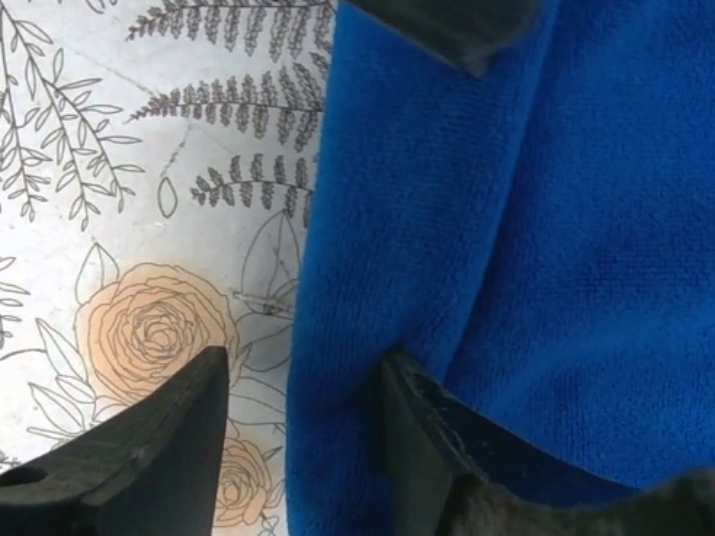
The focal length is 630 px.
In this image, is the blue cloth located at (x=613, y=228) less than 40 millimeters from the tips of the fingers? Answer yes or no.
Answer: No
